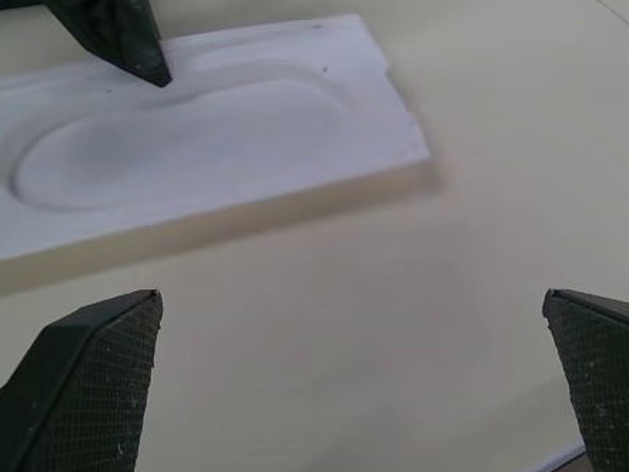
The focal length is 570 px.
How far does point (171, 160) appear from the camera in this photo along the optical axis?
20.2cm

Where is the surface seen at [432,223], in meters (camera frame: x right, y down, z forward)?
(0.041, -0.004, 0.195)

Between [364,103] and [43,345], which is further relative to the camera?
[364,103]

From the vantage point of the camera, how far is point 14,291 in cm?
16.7

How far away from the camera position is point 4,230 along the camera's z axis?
0.179 metres

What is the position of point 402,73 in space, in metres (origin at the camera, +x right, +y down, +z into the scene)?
(0.037, -0.067, 0.239)

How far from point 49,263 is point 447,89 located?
0.541ft

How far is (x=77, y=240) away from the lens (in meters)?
0.179

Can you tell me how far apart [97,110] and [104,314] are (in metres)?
0.154

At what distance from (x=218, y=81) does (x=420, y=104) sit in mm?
81

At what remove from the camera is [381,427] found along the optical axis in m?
0.147

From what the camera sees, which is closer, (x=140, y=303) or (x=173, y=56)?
(x=140, y=303)

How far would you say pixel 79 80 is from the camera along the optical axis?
0.220 meters

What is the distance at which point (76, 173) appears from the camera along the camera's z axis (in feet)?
0.642

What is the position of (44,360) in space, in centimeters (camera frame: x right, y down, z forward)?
(-3.3, 1.5, 6.7)

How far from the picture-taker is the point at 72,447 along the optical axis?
63 mm

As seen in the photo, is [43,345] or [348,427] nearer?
[43,345]

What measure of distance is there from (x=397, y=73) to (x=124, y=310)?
0.184 m

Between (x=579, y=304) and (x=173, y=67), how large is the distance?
0.186 metres

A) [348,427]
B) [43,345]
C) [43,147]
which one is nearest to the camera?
[43,345]

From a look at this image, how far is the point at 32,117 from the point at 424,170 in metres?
0.146

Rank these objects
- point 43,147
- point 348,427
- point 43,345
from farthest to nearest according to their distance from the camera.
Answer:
point 43,147 → point 348,427 → point 43,345

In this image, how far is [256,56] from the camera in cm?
23.7
